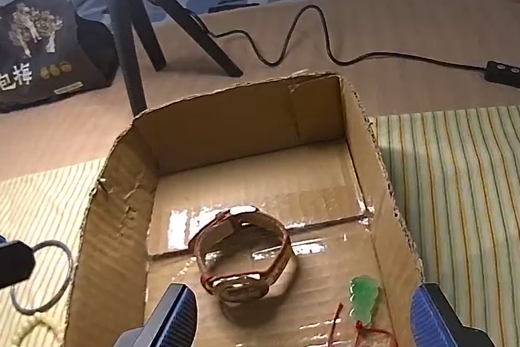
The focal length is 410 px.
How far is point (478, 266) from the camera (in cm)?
22.5
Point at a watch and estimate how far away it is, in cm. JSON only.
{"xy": [244, 257], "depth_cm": 25.7}
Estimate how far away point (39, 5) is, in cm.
36.9
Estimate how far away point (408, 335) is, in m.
0.189
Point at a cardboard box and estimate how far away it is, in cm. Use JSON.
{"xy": [98, 221], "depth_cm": 23.4}
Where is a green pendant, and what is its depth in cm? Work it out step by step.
Position in the image: (364, 297)
Edges: (360, 322), (366, 275)
Size in pixels = √((366 - 360)² + (322 - 275)²) = 47 px
Actual size ≈ 2.7 cm
Distance = focal length × actual size / size in pixels = 410 × 2.7 / 47 = 23.6 cm
